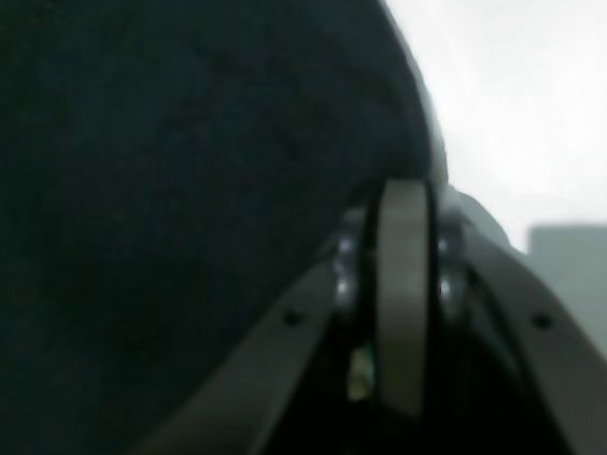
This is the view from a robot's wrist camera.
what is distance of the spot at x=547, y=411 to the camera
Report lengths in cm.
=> 6.3 cm
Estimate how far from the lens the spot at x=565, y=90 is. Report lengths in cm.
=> 10.5 cm
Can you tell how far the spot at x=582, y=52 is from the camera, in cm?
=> 10.4 cm
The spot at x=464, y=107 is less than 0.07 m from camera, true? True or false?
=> False
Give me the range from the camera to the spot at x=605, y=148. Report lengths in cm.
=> 10.2 cm
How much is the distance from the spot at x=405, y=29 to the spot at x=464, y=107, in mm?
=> 19 mm
